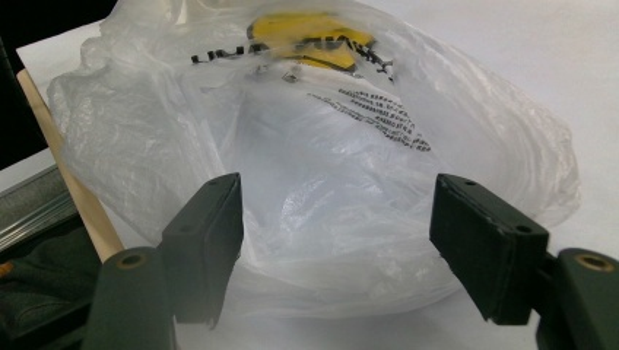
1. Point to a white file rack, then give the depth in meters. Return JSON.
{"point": null, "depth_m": null}
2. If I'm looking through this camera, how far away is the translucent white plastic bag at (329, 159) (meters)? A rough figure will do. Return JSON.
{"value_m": 0.20}
